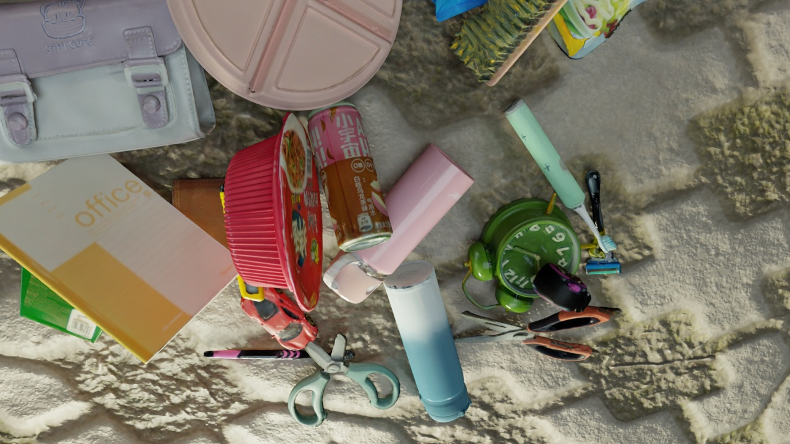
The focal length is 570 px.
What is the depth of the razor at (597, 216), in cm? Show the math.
Edges: (597, 170), (596, 274)
Real size across the view ≈ 12.9 cm
Size in the image = √((597 − 596)² + (274 − 170)²) = 104 px
Distance = focal length × real size / size in the image = 570 × 12.9 / 104 = 70.7 cm
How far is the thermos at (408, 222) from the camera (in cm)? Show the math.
Edges: (453, 161), (336, 294)
Real size across the view ≈ 19.8 cm
Size in the image = √((453 − 336)² + (294 − 161)²) = 177 px
Distance = focal length × real size / size in the image = 570 × 19.8 / 177 = 63.8 cm
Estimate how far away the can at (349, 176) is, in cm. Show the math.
Edges: (329, 106), (367, 247)
Real size across the view ≈ 15.1 cm
Size in the image = √((367 − 329)² + (247 − 106)²) = 146 px
Distance = focal length × real size / size in the image = 570 × 15.1 / 146 = 59.0 cm
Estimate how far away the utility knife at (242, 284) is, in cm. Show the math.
Edges: (219, 191), (260, 302)
Real size across the view ≈ 13.0 cm
Size in the image = √((260 − 219)² + (302 − 191)²) = 118 px
Distance = focal length × real size / size in the image = 570 × 13.0 / 118 = 62.8 cm
